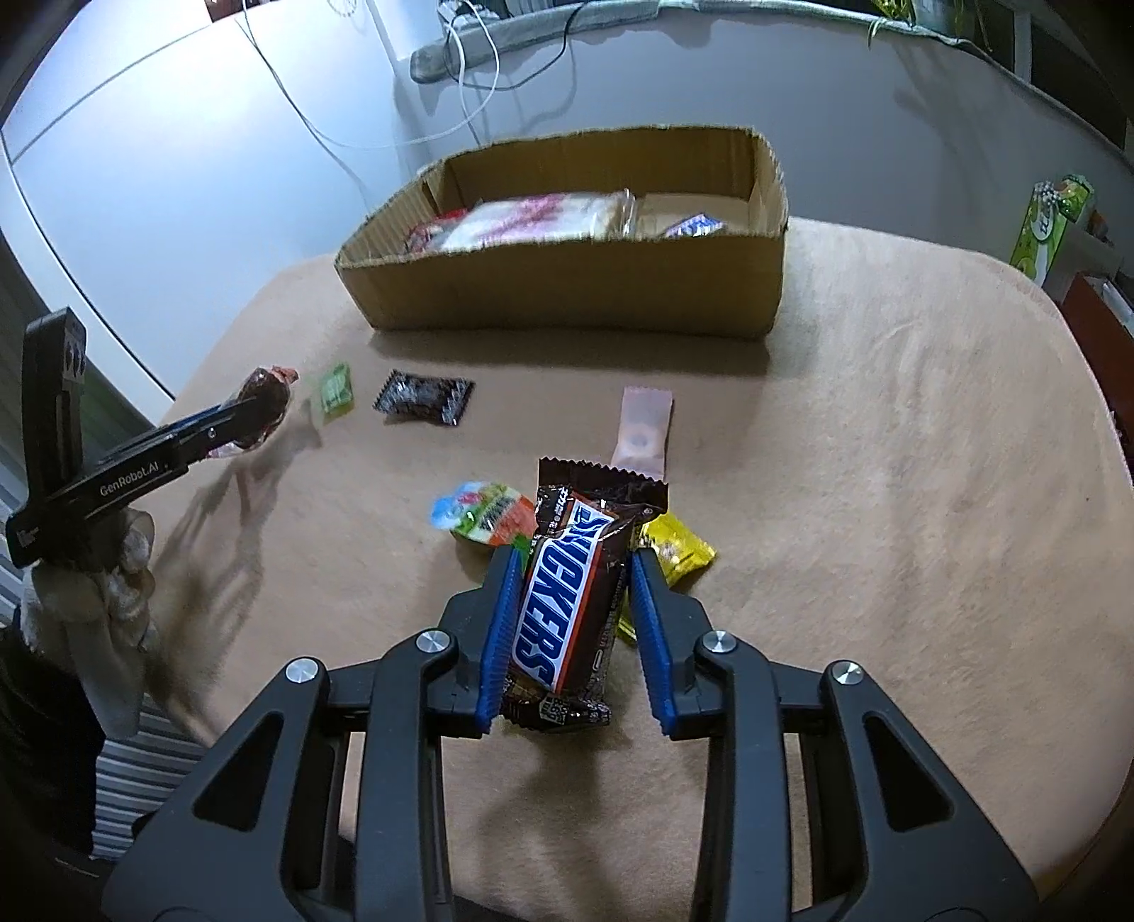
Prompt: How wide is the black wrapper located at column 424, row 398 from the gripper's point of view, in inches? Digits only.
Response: 0.9

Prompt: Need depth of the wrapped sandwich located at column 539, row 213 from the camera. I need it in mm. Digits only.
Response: 239

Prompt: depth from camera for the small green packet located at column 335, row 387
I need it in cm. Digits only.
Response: 24.9

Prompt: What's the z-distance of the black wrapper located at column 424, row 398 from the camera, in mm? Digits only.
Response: 216

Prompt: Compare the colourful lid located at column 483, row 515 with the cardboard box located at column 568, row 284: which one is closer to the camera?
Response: colourful lid

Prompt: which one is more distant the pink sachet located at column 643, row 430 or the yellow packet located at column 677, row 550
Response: pink sachet

